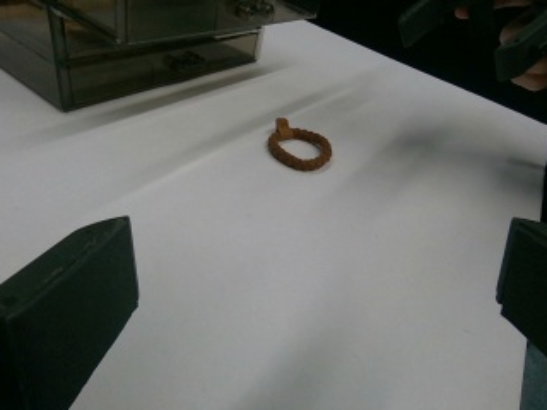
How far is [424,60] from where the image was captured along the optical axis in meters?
0.606

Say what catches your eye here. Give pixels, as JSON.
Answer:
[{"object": "ring", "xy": [299, 147]}]

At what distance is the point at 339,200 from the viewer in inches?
10.45

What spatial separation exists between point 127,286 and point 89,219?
141 mm

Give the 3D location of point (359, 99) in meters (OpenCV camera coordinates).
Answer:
(0.098, -0.119, 0.418)

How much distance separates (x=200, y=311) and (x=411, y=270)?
131 millimetres

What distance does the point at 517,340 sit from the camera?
203 mm

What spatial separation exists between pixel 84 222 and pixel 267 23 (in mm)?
213

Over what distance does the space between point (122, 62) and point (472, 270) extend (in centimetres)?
29.9

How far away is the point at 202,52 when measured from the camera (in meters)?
0.357

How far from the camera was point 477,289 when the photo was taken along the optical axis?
0.228 metres

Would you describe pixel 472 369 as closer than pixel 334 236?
Yes

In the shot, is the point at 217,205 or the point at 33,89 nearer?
the point at 217,205

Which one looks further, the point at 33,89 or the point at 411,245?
the point at 33,89

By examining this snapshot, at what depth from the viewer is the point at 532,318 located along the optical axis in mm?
76

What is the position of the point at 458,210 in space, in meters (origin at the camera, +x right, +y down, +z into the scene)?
(0.148, 0.005, 0.290)

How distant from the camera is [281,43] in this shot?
505 mm

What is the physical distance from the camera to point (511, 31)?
10.93 inches
